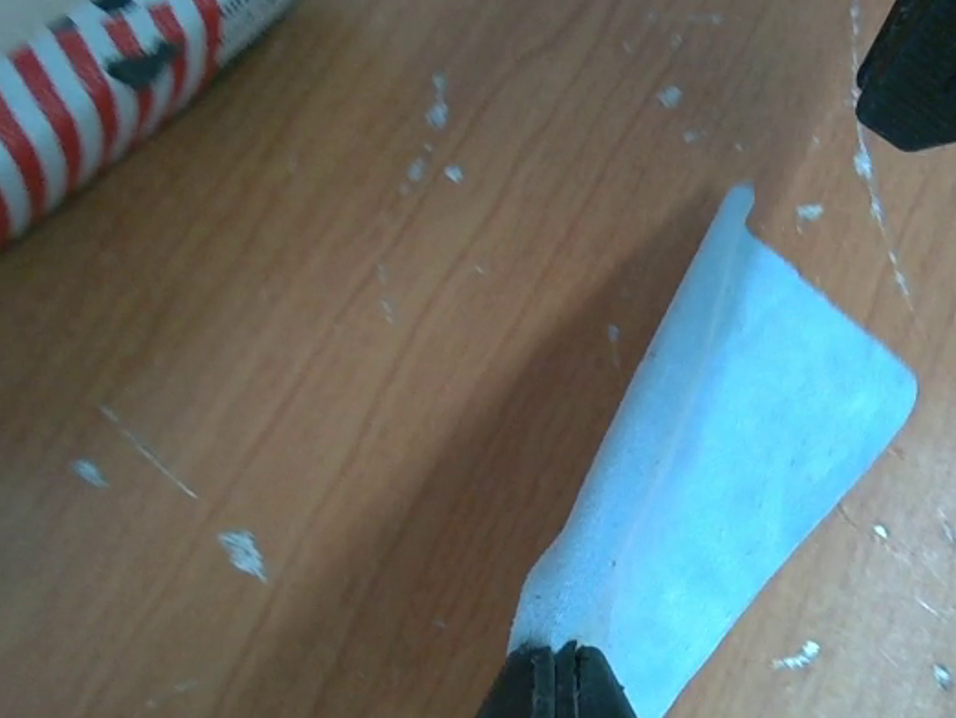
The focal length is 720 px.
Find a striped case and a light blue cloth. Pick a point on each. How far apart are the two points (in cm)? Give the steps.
Striped case: pixel (55, 110), depth ≈ 12.1 cm
Light blue cloth: pixel (759, 407), depth ≈ 16.2 cm
Difference in the image plane ≈ 14.1 cm
Depth difference = 16.2 − 12.1 = 4.1 cm
Total distance = √(difference in the image plane² + depth difference²) = √(14.1² + 4.1²) = 14.7 cm
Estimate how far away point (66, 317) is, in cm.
16.1
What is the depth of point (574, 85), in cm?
18.2
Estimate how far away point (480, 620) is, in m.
0.151
